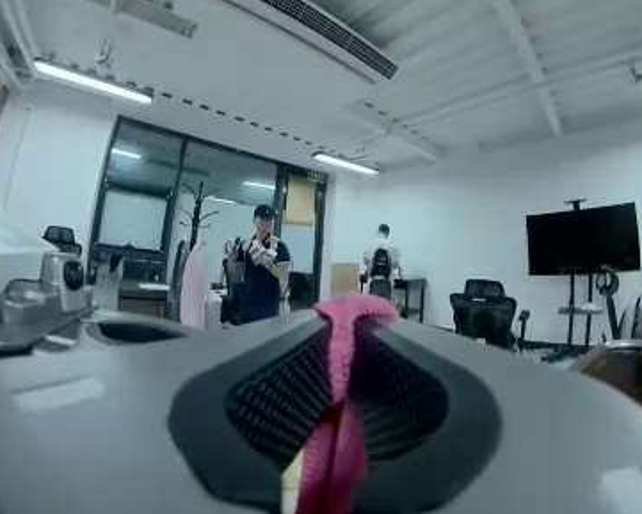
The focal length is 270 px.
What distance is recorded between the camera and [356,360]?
11.5 cm

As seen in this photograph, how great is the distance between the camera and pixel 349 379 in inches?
4.69

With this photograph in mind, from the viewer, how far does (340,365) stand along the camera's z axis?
0.116 meters

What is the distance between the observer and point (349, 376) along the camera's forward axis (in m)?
0.119

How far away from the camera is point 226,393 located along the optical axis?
0.229ft
